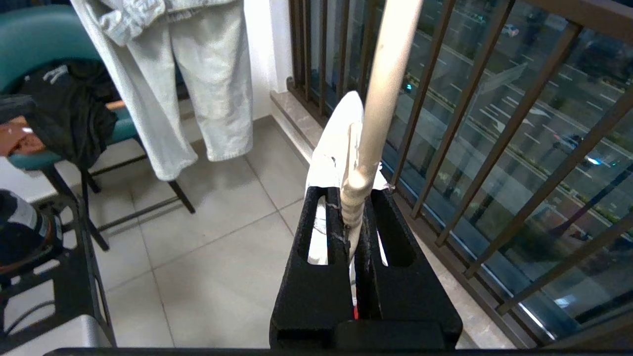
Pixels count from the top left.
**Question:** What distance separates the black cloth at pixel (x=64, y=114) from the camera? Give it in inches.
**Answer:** 38.4 inches from the camera.

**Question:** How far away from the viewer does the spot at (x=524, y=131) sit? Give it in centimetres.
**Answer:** It's about 64.8 centimetres away.

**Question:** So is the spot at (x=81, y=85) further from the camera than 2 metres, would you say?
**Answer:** no

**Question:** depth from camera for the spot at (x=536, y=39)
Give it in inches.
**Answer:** Somewhere near 22.2 inches.

